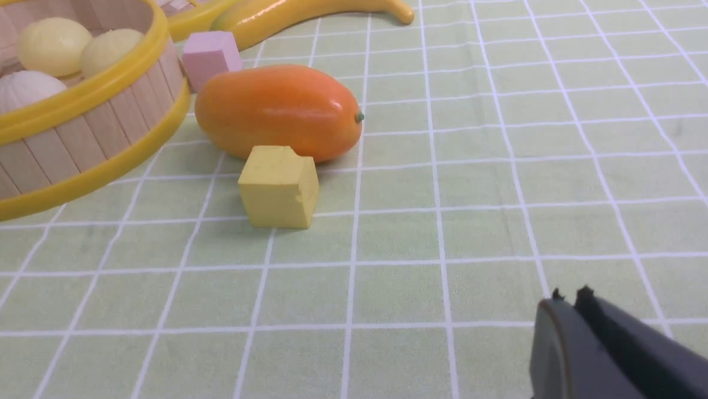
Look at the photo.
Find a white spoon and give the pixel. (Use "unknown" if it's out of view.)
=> unknown
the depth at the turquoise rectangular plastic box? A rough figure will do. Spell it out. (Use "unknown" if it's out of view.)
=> unknown
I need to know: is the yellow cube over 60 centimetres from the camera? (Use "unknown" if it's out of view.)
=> nope
